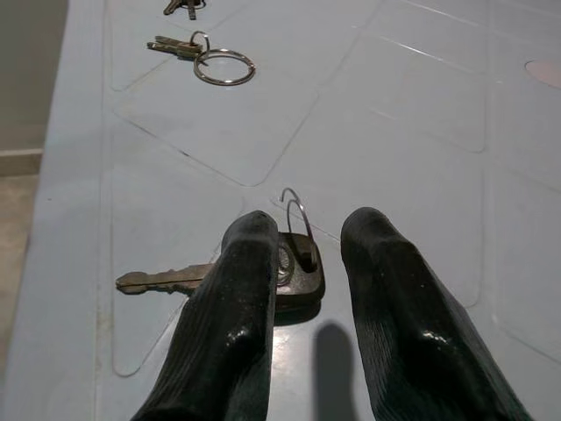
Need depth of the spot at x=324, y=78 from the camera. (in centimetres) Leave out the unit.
24.1

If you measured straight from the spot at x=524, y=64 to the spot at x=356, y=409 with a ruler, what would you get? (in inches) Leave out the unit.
12.6

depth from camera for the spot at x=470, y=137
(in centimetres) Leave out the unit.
21.9

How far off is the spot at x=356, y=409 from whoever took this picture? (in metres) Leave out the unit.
0.113

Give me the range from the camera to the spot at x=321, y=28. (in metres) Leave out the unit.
0.292

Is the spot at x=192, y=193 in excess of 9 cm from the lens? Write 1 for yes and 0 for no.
1

